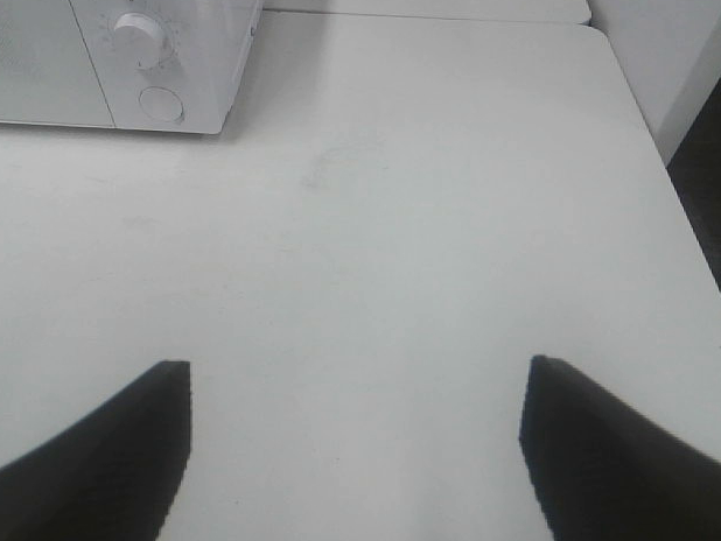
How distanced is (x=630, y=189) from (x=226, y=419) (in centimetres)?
38.2

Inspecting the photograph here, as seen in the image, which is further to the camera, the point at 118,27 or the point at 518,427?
the point at 118,27

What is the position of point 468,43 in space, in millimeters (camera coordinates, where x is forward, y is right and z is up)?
(643, 120, 252)

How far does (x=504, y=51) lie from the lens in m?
0.64

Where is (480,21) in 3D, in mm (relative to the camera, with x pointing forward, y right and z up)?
(672, 139, 290)

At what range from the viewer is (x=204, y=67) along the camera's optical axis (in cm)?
45.7

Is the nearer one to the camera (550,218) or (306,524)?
(306,524)

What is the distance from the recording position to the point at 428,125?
55.3 cm

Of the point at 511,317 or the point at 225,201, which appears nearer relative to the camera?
the point at 511,317

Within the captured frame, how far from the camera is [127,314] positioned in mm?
412

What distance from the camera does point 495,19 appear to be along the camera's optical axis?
2.222 ft

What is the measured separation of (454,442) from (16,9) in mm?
434

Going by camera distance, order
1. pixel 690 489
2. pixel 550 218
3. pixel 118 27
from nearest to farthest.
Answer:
pixel 690 489, pixel 118 27, pixel 550 218

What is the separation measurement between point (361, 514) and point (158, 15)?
367 mm

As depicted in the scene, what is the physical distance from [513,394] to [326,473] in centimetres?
13.0

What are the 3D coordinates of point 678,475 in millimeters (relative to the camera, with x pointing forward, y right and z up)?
(77, 41, -26)

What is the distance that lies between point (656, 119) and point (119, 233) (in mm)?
501

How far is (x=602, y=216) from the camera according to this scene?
0.48m

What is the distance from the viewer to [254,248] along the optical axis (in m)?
0.45

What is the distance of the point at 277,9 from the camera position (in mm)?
675

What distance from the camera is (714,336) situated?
0.41 m

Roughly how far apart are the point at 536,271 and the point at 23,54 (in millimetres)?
433

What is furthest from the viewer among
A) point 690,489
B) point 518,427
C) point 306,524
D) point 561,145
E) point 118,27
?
point 561,145
